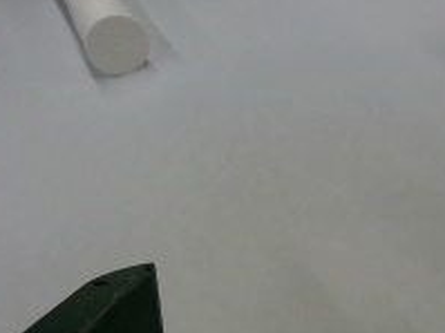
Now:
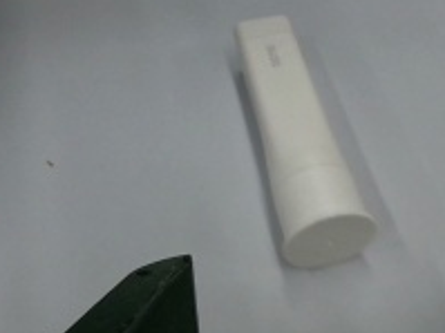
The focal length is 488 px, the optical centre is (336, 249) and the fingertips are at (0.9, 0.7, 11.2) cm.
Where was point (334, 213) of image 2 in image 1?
[108, 14]
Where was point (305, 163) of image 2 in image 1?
out of view
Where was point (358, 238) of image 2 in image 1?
[139, 43]
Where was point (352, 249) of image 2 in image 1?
[139, 55]
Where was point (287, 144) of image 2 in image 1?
out of view
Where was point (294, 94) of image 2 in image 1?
out of view
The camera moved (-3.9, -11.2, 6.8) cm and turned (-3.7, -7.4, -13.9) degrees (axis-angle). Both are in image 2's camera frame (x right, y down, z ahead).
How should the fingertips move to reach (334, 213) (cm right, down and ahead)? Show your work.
In image 1: (108, 14)
Lens distortion: small
With the camera's turn undone = (108, 14) rotated by (3.7, 7.4, 13.9) degrees = (239, -55)
Shift in y = -55 - 213 = -268 px
Pixels from centre = -55 - 249 = -304 px
Depth = (focal length × move down - pixels from centre × move ahead) / shift = (488 × (-11.2) - (-304) × 6.8) / (-268) = (-5465.6 - (-2067.2)) / (-268) = -3398.4 / (-268) = 12.7 cm
Right of the camera = (x - centre x) × depth / focal length = (334 - 336) × 12.7 / 488 = -0.1 cm
Down from the camera = (y - centre y) × depth / focal length = (213 - 249) × 12.7 / 488 = -0.9 cm
Offset = (right, down, depth) - fingertips = (-0.1, -0.9, 12.7) - (0.9, 0.7, 11.2) = (-1.0, -1.6, 1.5) cm
Is that point where the fingertips would close? no
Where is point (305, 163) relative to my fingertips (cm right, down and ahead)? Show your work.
In image 1: out of view, so can't triangulate
Depth ≈ 13.6 cm
Right of the camera = (x - centre x) × depth / focal length = (305 - 336) × 13.6 / 488 = -0.9 cm
Down from the camera = (y - centre y) × depth / focal length = (163 - 249) × 13.6 / 488 = -2.4 cm
Offset = (right, down, depth) - fingertips = (-0.9, -2.4, 13.6) - (0.9, 0.7, 11.2) = (-1.8, -3.1, 2.4) cm
Is that point where the fingertips would close? no
